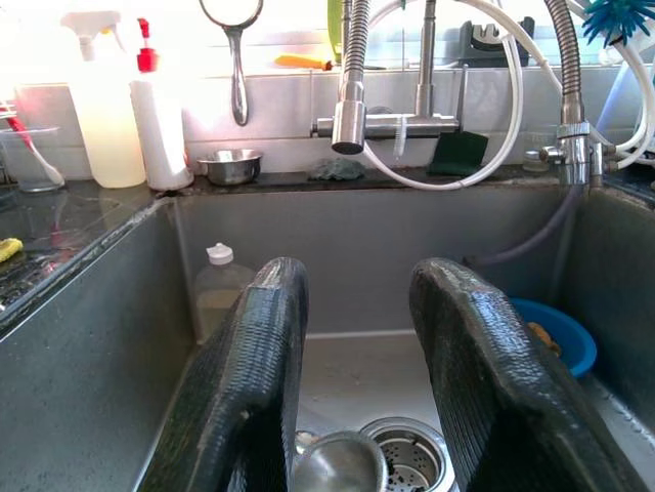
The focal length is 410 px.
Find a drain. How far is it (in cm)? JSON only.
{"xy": [420, 465], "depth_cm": 41.9}
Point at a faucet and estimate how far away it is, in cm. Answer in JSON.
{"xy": [351, 125], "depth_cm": 28.4}
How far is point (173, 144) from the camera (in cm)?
48.7
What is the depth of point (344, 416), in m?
0.467
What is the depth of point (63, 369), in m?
0.282
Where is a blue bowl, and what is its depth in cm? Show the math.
Location: (567, 332)
Opposite edges: (534, 302), (591, 365)
Apparent size = √((591 − 534)² + (365 − 302)²) = 85 px
Actual size ≈ 10.9 cm
Depth = focal length × actual size ÷ apparent size = 410 × 10.9 ÷ 85 = 52.6 cm
